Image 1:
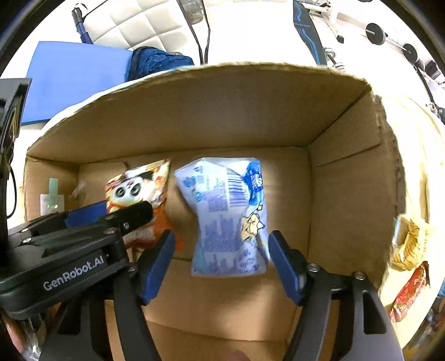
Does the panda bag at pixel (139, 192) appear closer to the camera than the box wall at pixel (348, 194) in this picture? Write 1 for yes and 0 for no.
0

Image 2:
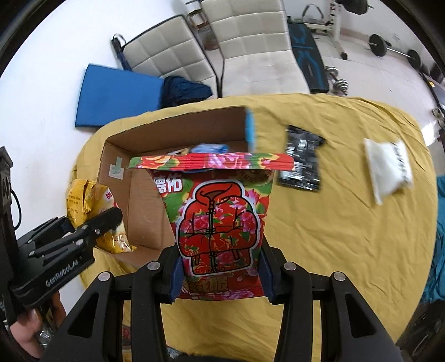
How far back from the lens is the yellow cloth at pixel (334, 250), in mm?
approximately 243 mm

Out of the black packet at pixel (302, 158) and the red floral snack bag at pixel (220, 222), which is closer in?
the red floral snack bag

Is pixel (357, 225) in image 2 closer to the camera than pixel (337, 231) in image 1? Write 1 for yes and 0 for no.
0

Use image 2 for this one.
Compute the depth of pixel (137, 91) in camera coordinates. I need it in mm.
approximately 637 mm

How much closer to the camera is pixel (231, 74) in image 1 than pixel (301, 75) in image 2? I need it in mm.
546 mm

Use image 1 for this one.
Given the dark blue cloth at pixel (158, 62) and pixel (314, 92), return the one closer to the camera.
pixel (314, 92)

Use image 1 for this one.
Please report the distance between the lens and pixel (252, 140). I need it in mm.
approximately 133 mm

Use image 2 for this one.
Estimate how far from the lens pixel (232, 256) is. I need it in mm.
approximately 97 mm

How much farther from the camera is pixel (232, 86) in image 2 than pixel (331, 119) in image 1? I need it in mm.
625 mm

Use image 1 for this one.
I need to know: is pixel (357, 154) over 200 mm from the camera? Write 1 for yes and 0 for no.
0

